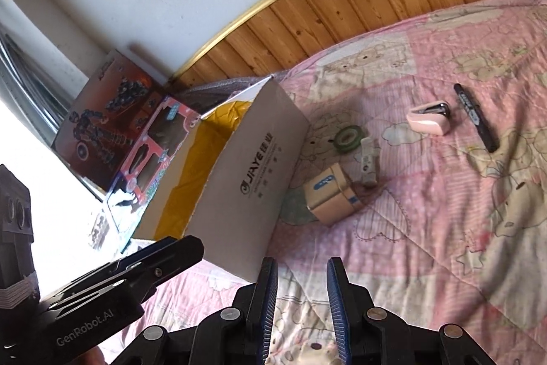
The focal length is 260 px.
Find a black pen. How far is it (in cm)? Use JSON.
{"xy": [472, 110], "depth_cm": 24.8}
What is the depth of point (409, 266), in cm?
21.9
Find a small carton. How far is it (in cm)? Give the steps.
Pixel: (332, 200)
Edge pixels: (317, 175), (344, 217)
Size in pixels = √((344 - 317)² + (217 - 175)²) = 50 px
Actual size ≈ 5.7 cm
Depth = focal length × actual size / size in pixels = 260 × 5.7 / 50 = 29.6 cm
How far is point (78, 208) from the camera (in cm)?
379.5
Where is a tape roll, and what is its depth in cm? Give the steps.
Pixel: (348, 138)
Edge pixels: (334, 146), (363, 131)
Size in pixels = √((363 - 334)² + (146 - 131)²) = 33 px
Actual size ≈ 4.9 cm
Depth = focal length × actual size / size in pixels = 260 × 4.9 / 33 = 38.6 cm
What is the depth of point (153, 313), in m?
0.425
